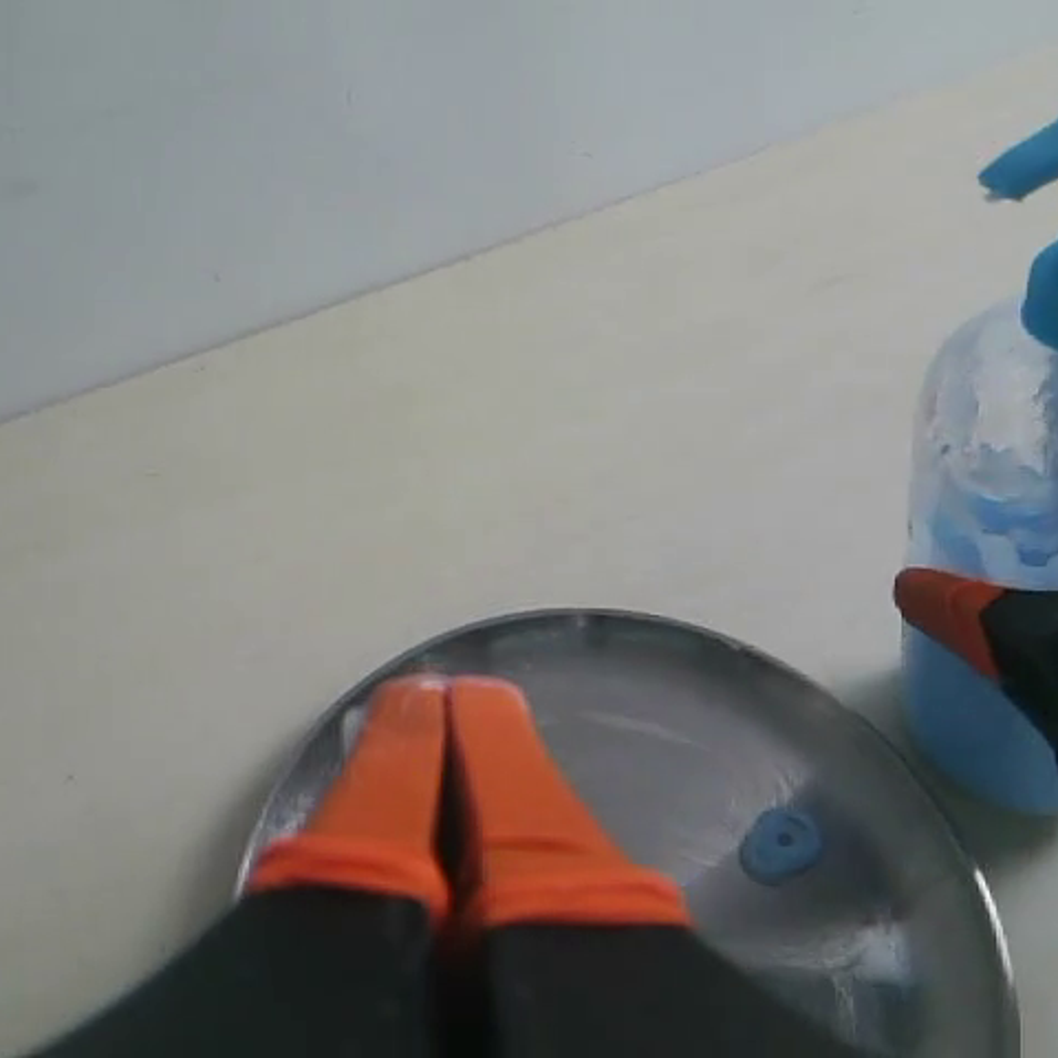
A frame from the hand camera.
The real width of the soap at pixel (779,838) is roughly 1.2 inches.
As the crow flies, the soap at pixel (779,838) to the plate at pixel (668,715) is 2.4 inches.
